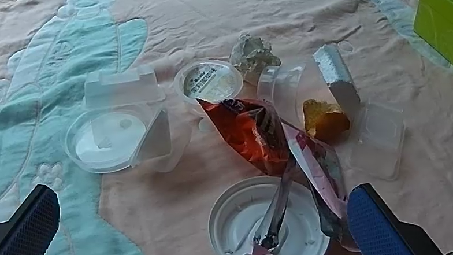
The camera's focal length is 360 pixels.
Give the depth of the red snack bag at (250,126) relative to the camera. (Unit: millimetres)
Around 301 millimetres
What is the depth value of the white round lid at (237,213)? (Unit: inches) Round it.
Around 11 inches
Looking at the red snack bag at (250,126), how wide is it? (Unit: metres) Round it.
Around 0.05 metres
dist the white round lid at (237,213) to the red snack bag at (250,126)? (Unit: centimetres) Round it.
Around 7 centimetres
